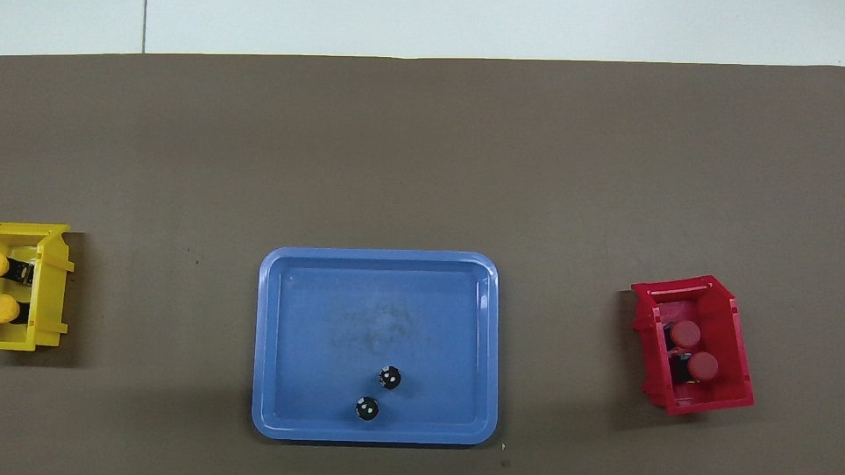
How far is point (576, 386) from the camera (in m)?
0.85
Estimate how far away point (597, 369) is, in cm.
84.7
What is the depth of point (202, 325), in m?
0.85
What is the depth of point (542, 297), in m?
0.85
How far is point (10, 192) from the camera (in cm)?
88.0
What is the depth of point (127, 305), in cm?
85.1
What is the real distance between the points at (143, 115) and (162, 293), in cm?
26.8
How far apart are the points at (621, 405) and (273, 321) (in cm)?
50.3
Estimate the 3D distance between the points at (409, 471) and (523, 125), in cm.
52.8
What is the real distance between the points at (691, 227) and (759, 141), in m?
0.17
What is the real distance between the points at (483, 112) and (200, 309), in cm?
50.5
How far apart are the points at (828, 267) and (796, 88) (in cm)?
27.4
